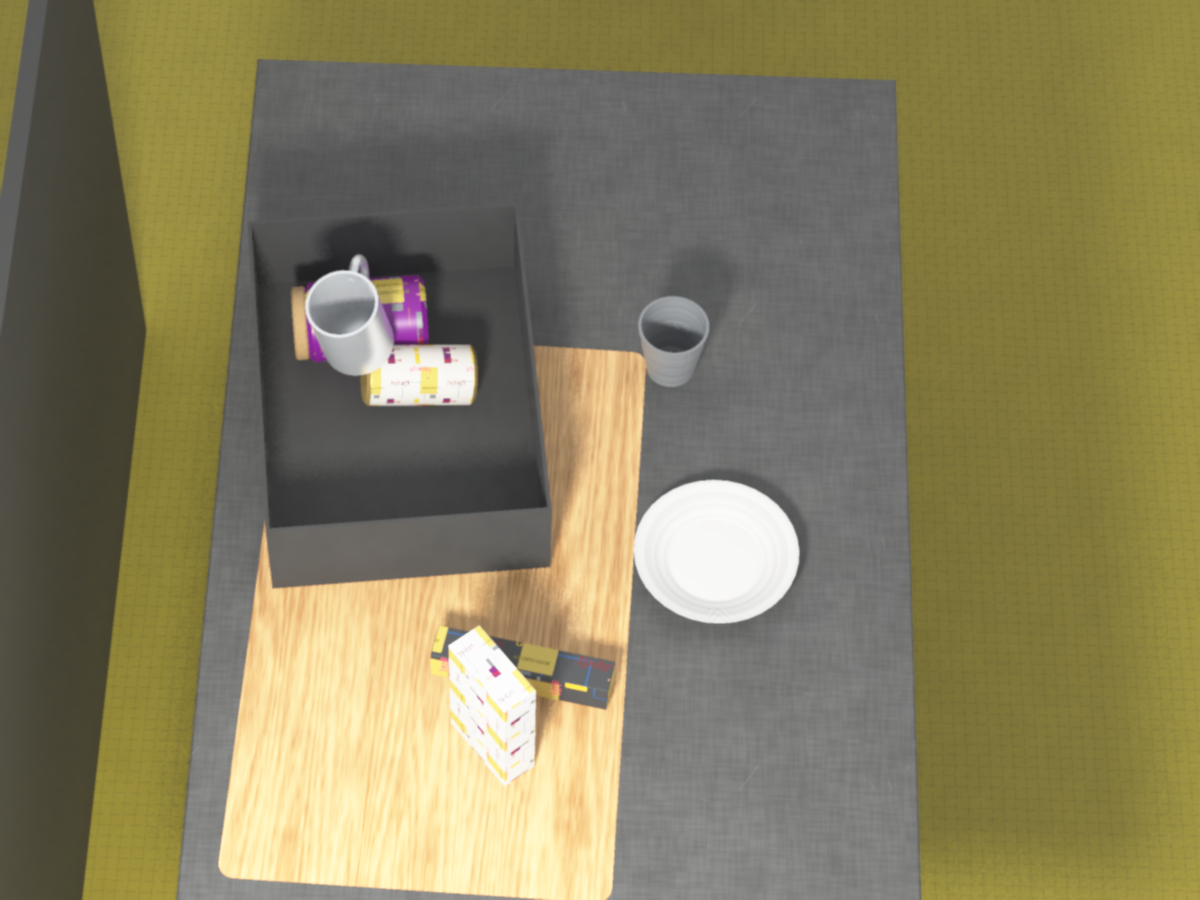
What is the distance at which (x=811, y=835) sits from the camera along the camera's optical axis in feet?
11.316

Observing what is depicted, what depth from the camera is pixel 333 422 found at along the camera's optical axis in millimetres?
3696

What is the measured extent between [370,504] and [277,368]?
207 mm

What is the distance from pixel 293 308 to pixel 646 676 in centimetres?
56.9

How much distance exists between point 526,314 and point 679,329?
19.6 centimetres

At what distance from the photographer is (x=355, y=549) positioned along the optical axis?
353.4 centimetres

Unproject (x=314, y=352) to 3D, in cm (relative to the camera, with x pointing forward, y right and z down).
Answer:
(368.5, -31.5, -10.8)

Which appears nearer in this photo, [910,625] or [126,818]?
[910,625]

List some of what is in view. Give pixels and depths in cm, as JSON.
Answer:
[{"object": "can", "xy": [423, 377], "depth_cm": 365.2}, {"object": "mug", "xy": [350, 320], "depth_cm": 366.2}]

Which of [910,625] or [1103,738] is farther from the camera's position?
[1103,738]

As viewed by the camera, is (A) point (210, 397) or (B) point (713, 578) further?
(A) point (210, 397)

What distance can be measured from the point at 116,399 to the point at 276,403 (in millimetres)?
560

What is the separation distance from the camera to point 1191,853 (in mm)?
4115

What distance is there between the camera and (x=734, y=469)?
368.1cm

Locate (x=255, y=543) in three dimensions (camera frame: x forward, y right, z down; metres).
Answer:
(3.616, -0.373, 0.101)

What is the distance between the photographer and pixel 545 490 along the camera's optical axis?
3526 mm

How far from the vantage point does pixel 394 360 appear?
364.9cm

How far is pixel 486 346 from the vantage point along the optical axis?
375.4 centimetres
